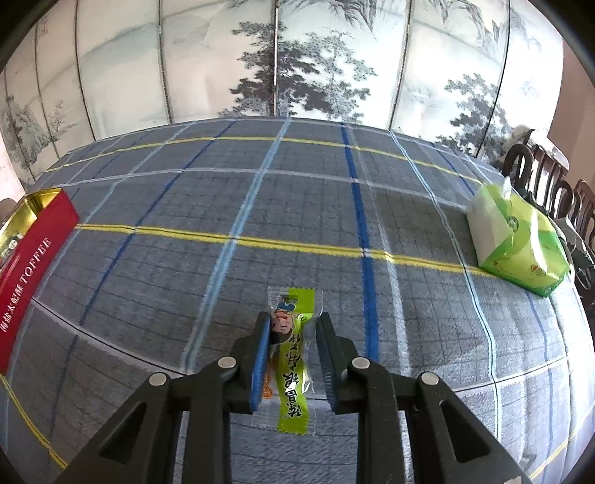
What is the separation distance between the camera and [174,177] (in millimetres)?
246

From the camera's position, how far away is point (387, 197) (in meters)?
0.234

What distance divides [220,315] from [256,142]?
270 mm

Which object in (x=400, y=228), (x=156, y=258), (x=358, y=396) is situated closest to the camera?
(x=358, y=396)

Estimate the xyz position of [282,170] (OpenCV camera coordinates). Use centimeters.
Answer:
(-1.7, -8.2, 25.7)

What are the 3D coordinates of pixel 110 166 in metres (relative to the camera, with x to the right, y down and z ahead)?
(-0.329, -0.142, 0.292)

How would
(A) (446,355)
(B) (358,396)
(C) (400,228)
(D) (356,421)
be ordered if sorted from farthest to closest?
(C) (400,228)
(A) (446,355)
(D) (356,421)
(B) (358,396)

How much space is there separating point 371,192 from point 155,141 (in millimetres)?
392

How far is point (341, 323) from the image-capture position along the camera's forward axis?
0.133 meters

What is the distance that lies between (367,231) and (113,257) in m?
0.229

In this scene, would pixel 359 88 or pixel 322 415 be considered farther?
pixel 359 88

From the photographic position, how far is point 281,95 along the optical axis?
0.753m

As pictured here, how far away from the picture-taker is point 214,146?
309 millimetres

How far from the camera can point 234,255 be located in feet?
0.547

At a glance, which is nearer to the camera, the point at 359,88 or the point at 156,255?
the point at 156,255

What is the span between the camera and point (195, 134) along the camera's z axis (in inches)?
13.94

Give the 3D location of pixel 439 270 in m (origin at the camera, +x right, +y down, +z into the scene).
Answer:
(0.120, 0.022, 0.167)

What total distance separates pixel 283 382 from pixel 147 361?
8.7cm

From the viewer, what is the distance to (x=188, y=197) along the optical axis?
0.710 feet

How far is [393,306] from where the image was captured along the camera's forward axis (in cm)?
14.2

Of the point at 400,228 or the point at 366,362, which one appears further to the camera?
the point at 400,228

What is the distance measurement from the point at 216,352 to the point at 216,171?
0.681 feet
